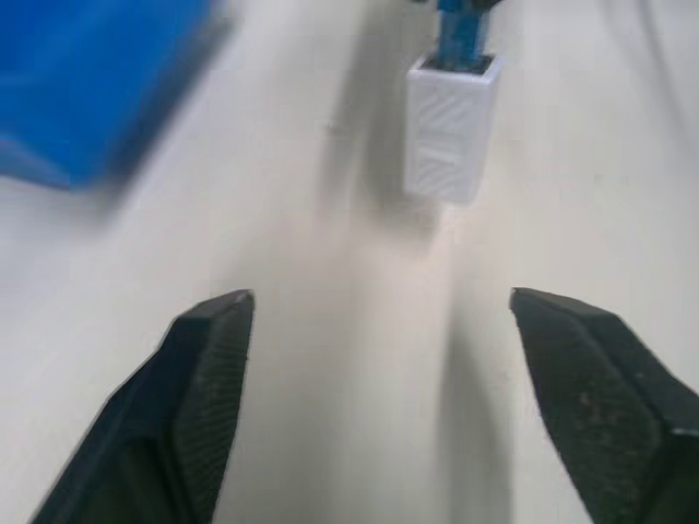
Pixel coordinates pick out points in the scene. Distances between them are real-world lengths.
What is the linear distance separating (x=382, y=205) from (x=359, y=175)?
17 mm

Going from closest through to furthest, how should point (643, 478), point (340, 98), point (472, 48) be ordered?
point (643, 478) < point (472, 48) < point (340, 98)

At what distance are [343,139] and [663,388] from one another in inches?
5.48

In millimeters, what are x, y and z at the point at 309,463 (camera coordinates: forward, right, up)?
(107, -10, -50)

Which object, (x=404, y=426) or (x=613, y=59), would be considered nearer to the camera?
(x=404, y=426)

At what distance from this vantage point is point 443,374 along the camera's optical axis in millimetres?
121

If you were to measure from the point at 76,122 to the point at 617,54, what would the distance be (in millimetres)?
223

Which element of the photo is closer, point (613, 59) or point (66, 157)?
point (66, 157)

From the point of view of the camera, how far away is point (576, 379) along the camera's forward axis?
74 mm

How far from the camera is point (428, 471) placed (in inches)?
4.30

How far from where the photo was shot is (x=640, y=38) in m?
0.201

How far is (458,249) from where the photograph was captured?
0.143 meters

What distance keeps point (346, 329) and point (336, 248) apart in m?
0.030

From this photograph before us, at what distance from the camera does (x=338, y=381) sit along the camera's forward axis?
11.9cm

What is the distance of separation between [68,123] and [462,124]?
0.376ft

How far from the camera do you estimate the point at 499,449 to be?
0.364 feet

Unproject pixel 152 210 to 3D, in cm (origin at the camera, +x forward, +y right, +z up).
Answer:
(15.8, -7.3, 2.0)

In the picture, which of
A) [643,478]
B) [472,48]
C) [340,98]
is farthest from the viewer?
[340,98]

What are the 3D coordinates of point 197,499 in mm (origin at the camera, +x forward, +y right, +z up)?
(64, -23, -36)

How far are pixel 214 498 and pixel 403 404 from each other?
60 mm

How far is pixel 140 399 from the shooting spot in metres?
0.063

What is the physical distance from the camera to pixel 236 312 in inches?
3.31
